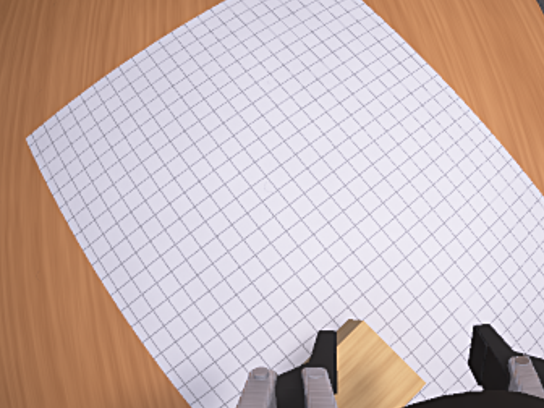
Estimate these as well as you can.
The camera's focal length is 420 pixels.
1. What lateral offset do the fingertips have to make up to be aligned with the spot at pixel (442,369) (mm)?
right 42
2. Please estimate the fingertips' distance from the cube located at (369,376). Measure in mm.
57
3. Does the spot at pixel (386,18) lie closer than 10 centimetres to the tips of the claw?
no
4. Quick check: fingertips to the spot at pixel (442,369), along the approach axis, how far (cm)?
8.3
